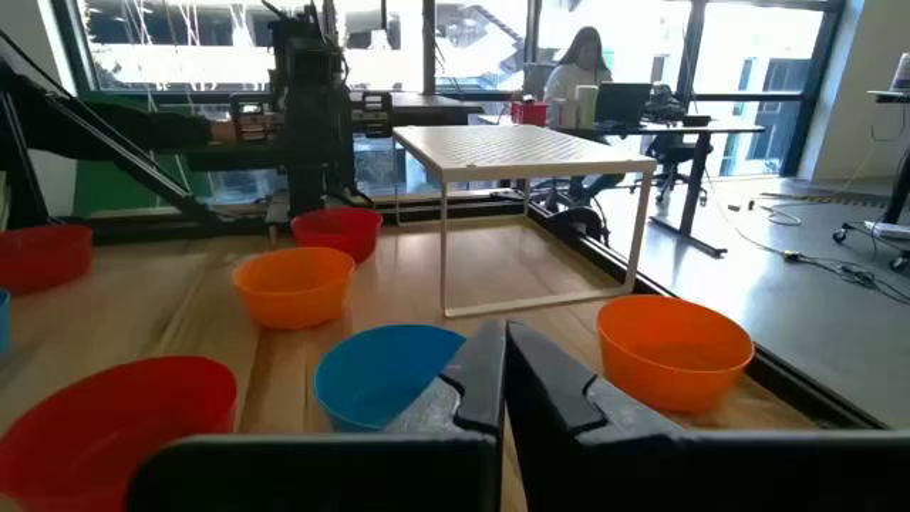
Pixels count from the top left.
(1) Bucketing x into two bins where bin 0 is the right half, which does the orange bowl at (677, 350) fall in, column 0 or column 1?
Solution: column 0
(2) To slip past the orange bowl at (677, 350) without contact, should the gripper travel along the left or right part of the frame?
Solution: left
